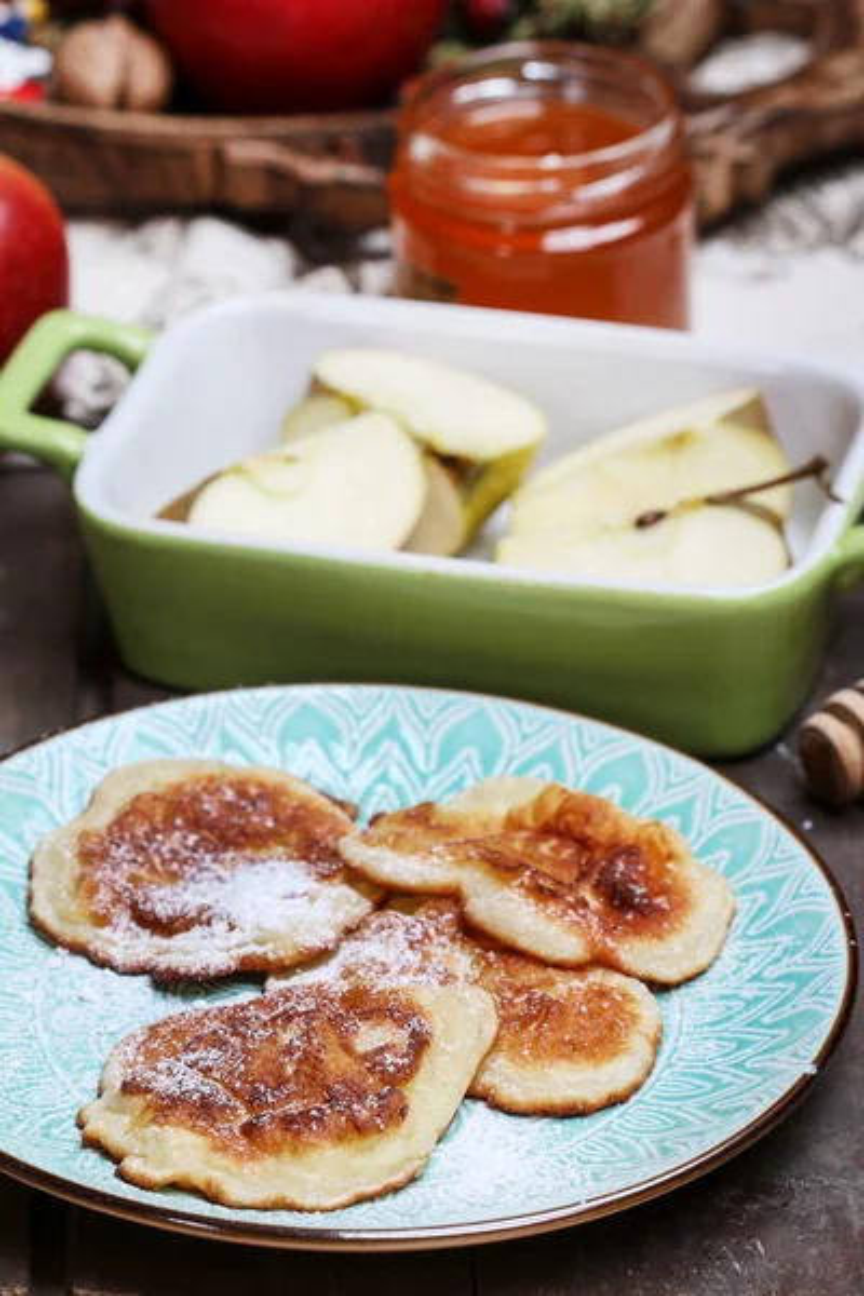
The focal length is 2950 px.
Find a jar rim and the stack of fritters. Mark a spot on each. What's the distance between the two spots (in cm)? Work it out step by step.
Jar rim: pixel (549, 163), depth: about 80.3 cm
Stack of fritters: pixel (368, 968), depth: about 61.6 cm
Offset across the image: about 20.4 cm
Depth offset = 80.3 - 61.6 = 18.7 cm
Total distance = sqrt(offset across the image^2 + depth offset^2) = sqrt(20.4^2 + 18.7^2) = 27.7 cm
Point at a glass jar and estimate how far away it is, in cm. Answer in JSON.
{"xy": [545, 186], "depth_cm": 80.3}
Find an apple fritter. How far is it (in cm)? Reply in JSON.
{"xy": [292, 1094], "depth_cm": 58.8}
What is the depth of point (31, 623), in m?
0.772
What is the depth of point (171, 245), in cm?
96.2
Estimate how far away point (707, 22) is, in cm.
101.6
